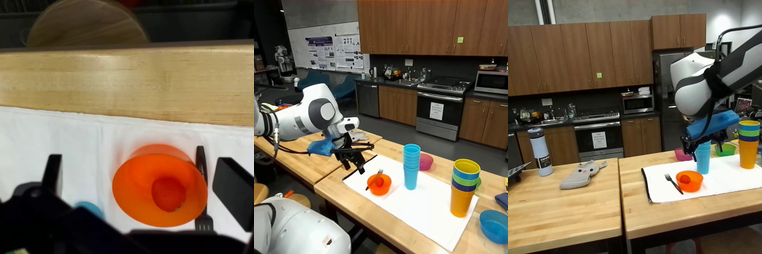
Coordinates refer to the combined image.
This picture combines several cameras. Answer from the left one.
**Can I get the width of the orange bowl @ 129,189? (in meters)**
approx. 0.118m

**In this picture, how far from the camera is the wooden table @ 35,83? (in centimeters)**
approx. 39.3cm

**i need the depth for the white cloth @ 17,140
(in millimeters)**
approx. 448mm

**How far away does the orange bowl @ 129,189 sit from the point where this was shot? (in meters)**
approx. 0.402m

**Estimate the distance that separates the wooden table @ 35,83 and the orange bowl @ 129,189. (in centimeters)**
approx. 20.2cm

